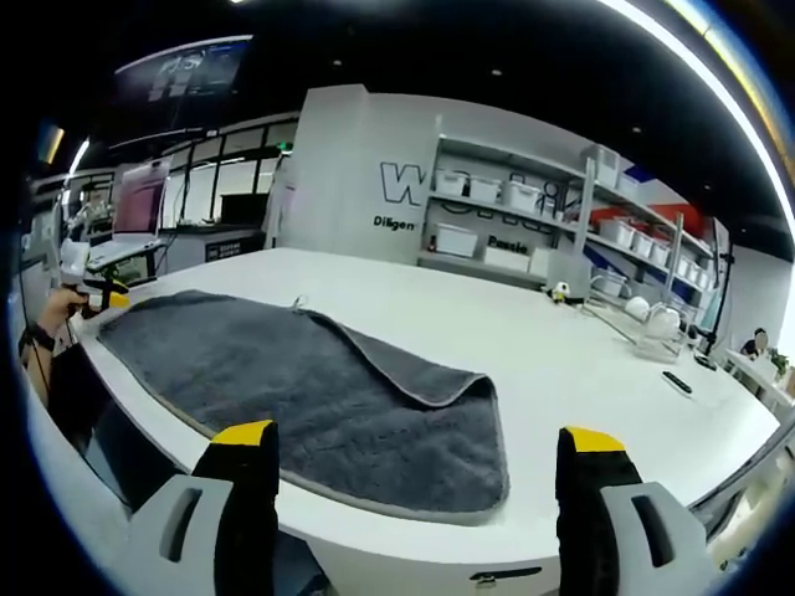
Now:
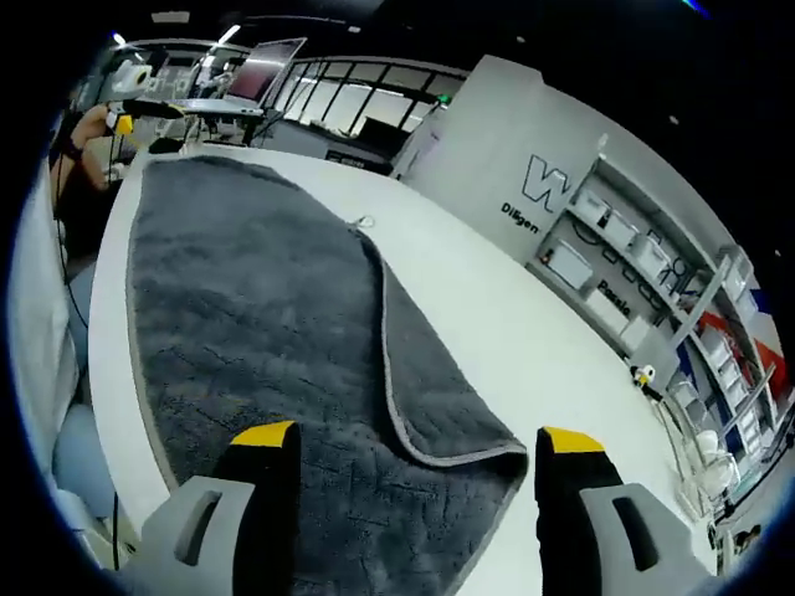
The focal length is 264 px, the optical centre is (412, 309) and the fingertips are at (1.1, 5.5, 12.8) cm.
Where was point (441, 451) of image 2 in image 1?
[443, 398]
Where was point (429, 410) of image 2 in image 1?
[423, 383]
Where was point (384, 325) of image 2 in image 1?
[368, 357]
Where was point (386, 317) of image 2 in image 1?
[365, 351]
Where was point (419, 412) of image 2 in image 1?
[420, 387]
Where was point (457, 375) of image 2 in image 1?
[424, 361]
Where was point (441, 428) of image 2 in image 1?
[435, 388]
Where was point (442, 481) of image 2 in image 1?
[454, 410]
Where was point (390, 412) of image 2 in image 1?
[408, 394]
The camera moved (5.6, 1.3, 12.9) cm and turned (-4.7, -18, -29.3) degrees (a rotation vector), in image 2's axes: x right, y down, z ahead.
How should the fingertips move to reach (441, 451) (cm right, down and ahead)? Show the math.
Match in image 1: (443, 398)
Lens distortion: too large to triangulate
Depth by eye ≈ 16.2 cm
Right of the camera ≈ 2.0 cm
Down from the camera ≈ 9.7 cm
Offset = (right, down, depth) - fingertips = (2.0, 9.7, 16.2) - (1.1, 5.5, 12.8) = (0.9, 4.2, 3.4) cm
Is that point where the fingertips would close? no
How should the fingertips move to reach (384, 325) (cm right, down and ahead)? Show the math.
Match in image 1: (368, 357)
Lens distortion: small
Corrected for the turn = (368, 357) rotated by (4.7, 18, 29.3) degrees = (436, 329)
Disparity in x = 436 - 384 = 52 px
Pixels from centre = 436 - 412 = 24 px
Depth = (focal length · move right - pixels from centre · move ahead) / disparity = (264 · 5.6 - 24 · 12.9) / 52 = (1478.4 - 309.6) / 52 = 1168.8 / 52 = 22.5 cm
Right of the camera = (x - centre x) · depth / focal length = (384 - 412) · 22.5 / 264 = -2.4 cm
Down from the camera = (y - centre y) · depth / focal length = (325 - 309) · 22.5 / 264 = 1.4 cm
Offset = (right, down, depth) - fingertips = (-2.4, 1.4, 22.5) - (1.1, 5.5, 12.8) = (-3.5, -4.1, 9.7) cm
Is that point where the fingertips would close? no
